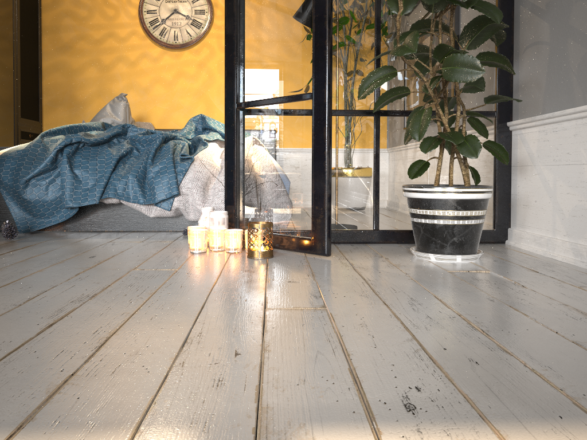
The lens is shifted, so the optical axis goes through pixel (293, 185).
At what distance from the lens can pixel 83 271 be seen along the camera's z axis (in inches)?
68.7

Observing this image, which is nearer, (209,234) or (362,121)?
(209,234)

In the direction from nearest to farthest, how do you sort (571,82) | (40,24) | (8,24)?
(571,82), (8,24), (40,24)

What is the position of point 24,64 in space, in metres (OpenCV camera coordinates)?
(-2.45, -1.10, 4.63)

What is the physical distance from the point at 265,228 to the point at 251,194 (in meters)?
0.18

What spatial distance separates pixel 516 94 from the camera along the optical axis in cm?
245

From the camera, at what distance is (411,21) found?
8.08 ft

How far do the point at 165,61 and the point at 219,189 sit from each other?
2716mm

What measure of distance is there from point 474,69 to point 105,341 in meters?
1.46

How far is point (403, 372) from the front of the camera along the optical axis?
871 millimetres

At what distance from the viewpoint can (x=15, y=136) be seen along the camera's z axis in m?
4.46

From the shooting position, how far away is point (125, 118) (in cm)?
415

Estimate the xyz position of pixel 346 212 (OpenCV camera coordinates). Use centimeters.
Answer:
(26, 13, 247)

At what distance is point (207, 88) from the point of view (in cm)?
506

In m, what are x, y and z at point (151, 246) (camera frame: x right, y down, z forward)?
(-0.66, 0.28, 2.37)

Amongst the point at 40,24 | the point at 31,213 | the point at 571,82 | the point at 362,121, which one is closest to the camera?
the point at 571,82

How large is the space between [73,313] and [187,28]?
13.9 ft

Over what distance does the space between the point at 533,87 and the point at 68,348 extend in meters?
2.14

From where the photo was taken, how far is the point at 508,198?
2.49 meters

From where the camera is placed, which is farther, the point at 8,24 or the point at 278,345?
the point at 8,24

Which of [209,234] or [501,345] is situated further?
[209,234]

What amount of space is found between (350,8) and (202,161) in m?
1.16

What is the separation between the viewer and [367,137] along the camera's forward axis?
8.09ft
